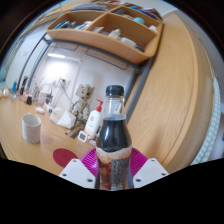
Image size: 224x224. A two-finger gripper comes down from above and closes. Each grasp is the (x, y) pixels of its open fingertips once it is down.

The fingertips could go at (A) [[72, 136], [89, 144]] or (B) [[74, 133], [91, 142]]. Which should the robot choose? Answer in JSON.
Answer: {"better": "B", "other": "misses"}

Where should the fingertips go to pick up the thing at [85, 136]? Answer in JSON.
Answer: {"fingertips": [[76, 133], [90, 143]]}

